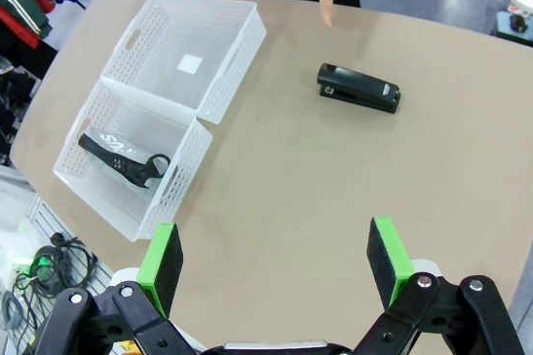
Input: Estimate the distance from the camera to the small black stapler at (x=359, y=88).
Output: approx. 46.6 cm
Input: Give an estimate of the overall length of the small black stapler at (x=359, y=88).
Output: approx. 11.9 cm
